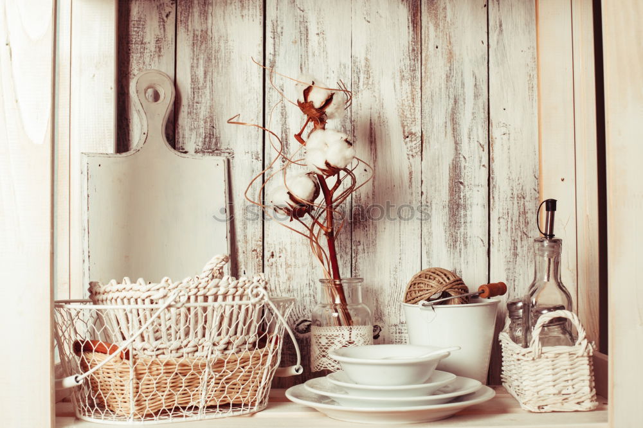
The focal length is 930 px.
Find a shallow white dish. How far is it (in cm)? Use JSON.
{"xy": [386, 412], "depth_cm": 107.1}
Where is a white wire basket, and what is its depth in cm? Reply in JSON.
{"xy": [172, 349], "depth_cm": 110.5}
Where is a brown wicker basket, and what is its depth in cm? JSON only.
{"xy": [181, 380], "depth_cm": 110.8}
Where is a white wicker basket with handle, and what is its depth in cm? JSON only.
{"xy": [183, 319], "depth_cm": 109.9}
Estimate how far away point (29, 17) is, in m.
1.065
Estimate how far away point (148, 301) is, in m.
1.098
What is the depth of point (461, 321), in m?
1.215
